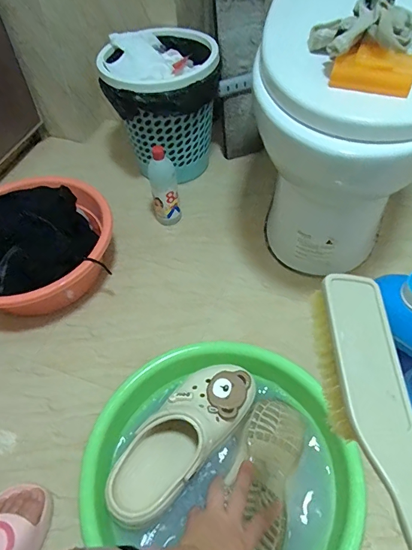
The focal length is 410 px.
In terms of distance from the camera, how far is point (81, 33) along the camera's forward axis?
3.429ft

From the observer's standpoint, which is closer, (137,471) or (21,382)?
(137,471)

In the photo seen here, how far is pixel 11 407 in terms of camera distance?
2.483 ft

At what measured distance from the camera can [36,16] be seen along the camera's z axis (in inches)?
37.53

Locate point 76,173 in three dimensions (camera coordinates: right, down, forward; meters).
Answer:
(-0.348, -0.273, 1.093)

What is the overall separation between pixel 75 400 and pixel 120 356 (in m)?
0.11

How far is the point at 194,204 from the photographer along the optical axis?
3.347ft

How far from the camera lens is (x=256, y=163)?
1068mm

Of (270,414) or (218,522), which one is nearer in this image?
(218,522)

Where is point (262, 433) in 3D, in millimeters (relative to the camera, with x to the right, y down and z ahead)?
(82, 231, 592)

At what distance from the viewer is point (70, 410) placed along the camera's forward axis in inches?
29.88

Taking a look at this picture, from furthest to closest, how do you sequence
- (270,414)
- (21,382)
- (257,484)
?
(21,382) → (270,414) → (257,484)

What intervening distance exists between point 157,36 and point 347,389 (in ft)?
3.20

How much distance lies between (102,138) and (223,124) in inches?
14.27

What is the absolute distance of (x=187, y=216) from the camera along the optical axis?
39.14 inches

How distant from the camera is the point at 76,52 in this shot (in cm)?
107.1

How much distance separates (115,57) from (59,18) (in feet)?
0.77

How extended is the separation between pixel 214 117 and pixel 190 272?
1.317 ft

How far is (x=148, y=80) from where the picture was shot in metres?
0.83

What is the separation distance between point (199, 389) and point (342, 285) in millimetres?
406

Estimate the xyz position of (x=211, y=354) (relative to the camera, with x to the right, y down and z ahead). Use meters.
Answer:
(0.008, 0.128, 0.656)

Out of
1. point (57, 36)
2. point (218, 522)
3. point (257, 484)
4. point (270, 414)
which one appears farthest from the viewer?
point (57, 36)
